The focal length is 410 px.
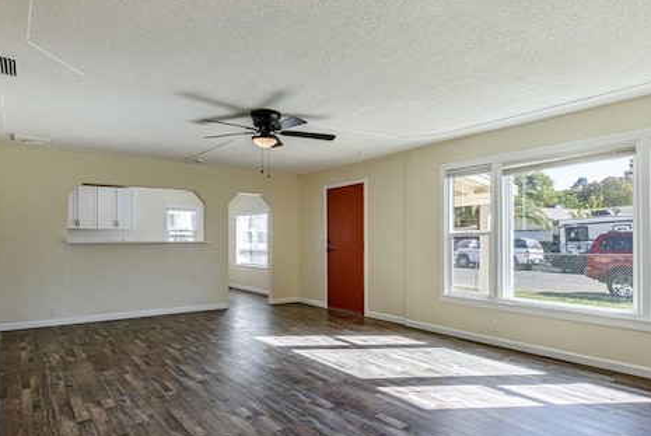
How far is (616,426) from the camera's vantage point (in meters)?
2.73

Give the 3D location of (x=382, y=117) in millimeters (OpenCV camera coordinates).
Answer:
(570, -1020, 4319)

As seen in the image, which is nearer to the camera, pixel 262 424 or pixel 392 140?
pixel 262 424

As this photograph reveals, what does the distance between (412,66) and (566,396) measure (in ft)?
9.03

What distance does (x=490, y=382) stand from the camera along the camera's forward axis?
3.53m

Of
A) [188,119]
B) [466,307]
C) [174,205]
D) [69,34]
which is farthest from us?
[174,205]

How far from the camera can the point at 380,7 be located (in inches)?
91.2

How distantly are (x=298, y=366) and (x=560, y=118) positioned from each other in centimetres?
355

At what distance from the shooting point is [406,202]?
19.3ft

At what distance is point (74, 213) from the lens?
7286 millimetres

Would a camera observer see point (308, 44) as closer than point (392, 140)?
Yes

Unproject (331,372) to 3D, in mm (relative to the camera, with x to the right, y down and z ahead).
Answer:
(42, 1405, 3694)

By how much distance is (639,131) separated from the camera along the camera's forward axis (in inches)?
151

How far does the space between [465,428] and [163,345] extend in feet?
10.7

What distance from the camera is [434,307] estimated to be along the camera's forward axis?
5.43 meters

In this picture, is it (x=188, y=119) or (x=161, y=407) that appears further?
(x=188, y=119)

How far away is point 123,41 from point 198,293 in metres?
4.80

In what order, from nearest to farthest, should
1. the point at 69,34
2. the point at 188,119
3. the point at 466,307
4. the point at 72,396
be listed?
the point at 69,34
the point at 72,396
the point at 188,119
the point at 466,307

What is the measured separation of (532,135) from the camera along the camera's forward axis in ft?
14.9

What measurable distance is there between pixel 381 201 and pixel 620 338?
332cm

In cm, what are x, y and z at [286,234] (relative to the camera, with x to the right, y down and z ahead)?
(-77, 33, 784)

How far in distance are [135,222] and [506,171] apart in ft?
23.3

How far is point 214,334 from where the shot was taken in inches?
198
